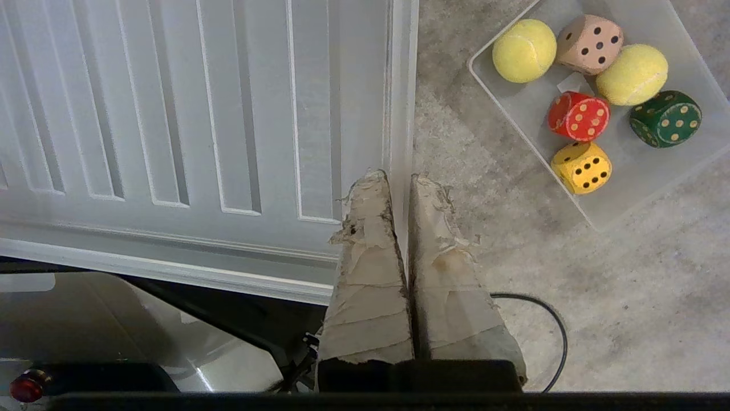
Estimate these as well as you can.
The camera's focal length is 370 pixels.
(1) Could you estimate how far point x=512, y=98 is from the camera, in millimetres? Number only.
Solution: 445
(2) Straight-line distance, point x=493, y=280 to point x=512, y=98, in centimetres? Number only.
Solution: 26.5
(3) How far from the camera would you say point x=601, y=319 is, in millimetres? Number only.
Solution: 571
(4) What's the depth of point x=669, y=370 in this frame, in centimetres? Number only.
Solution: 60.6
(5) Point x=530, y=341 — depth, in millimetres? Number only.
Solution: 594
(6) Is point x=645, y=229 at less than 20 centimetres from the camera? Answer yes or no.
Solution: no
